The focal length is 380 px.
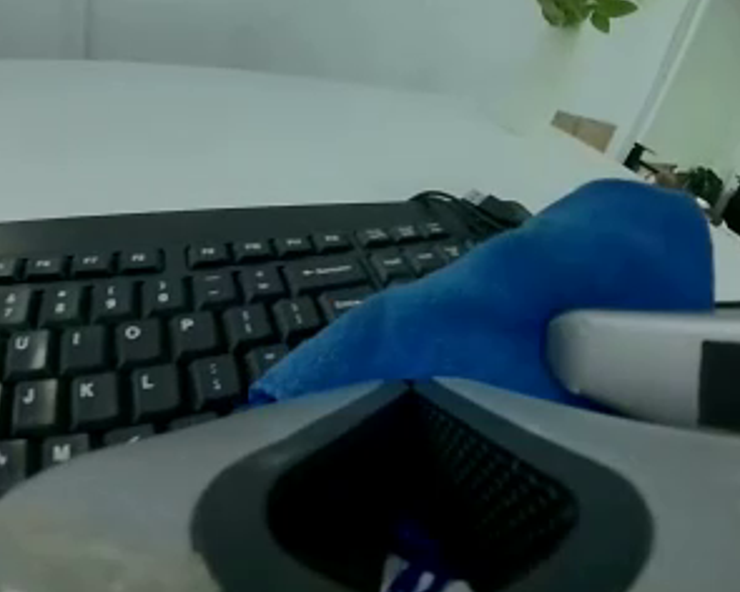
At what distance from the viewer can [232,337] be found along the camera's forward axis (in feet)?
0.442

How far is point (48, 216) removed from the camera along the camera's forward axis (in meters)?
0.179

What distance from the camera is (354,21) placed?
0.572 metres

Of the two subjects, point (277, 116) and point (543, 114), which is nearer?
point (277, 116)

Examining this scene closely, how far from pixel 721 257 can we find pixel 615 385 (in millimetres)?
491

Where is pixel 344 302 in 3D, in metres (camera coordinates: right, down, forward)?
(-0.010, 0.003, 0.157)

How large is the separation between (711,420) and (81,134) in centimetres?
37.7

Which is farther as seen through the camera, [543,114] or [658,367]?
[543,114]

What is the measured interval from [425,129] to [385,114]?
57 millimetres

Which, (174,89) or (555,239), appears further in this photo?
(174,89)

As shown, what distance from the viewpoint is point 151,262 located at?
145 millimetres

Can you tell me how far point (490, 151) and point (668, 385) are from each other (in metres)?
0.406

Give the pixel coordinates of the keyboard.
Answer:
(11, 352)

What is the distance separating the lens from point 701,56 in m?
1.415

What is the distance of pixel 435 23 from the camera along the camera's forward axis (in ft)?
2.074

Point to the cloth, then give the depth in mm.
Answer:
[540,287], 112 mm

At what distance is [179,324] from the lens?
0.433 ft

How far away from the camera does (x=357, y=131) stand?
368mm

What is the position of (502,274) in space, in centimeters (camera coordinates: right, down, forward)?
(4.1, -0.6, 11.6)
